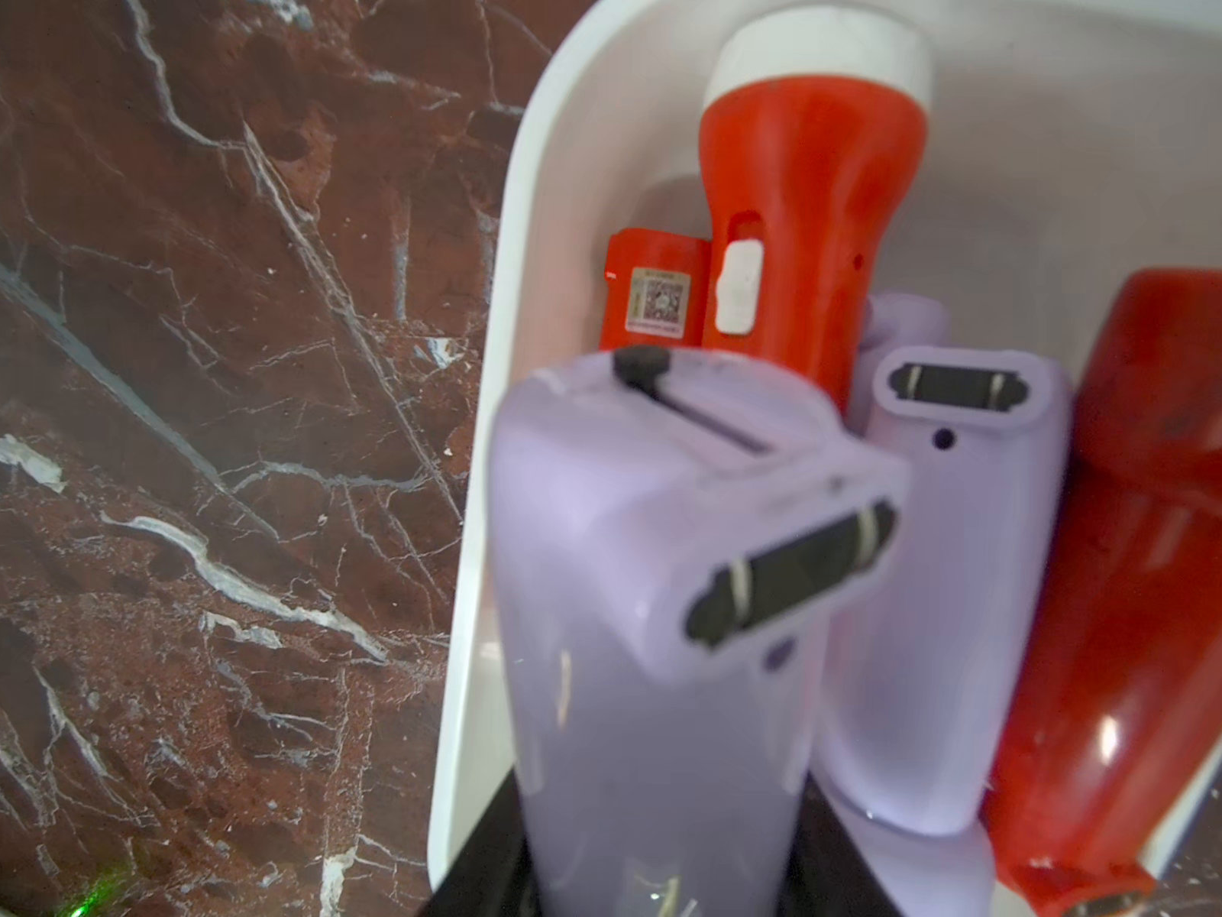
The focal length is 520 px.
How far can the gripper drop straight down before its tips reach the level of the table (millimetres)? 89
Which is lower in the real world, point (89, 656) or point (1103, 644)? point (89, 656)
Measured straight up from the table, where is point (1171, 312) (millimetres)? 78
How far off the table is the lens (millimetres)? 170
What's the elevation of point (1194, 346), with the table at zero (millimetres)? 80
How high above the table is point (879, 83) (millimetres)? 58
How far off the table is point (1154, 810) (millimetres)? 76
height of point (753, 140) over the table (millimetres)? 55
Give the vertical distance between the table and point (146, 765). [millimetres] 0
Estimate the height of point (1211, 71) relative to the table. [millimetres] 62
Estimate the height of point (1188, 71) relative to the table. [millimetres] 61
